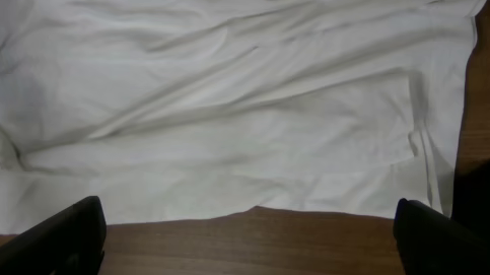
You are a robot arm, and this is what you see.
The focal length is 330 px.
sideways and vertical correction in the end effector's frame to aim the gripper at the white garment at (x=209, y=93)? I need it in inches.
Left: 1.8 inches, down: 2.3 inches.

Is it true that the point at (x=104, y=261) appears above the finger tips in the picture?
No.

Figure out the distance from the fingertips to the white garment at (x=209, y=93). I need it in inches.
8.8 inches.

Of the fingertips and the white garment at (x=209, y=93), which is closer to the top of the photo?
The white garment at (x=209, y=93).

